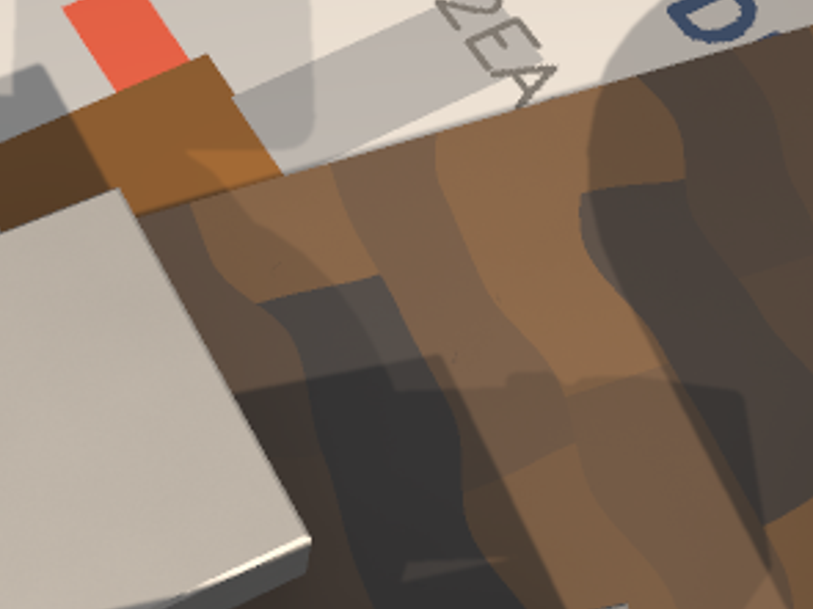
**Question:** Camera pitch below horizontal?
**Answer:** 60°.

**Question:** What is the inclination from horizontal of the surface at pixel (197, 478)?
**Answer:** 0°.

